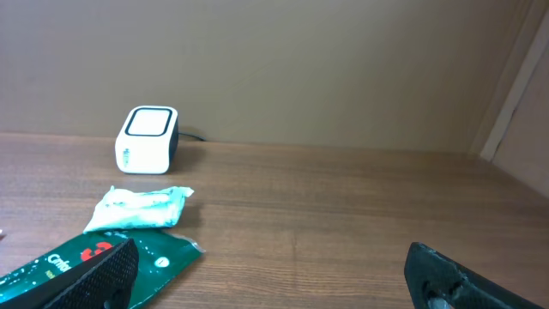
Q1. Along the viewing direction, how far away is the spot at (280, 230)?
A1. About 37.9 cm

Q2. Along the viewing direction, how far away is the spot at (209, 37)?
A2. About 54.1 cm

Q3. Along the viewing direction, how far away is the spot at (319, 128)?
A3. About 63.0 cm

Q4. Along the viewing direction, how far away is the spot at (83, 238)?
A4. About 31.9 cm

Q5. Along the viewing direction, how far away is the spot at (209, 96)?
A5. About 59.1 cm

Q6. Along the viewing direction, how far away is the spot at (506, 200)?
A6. About 48.5 cm

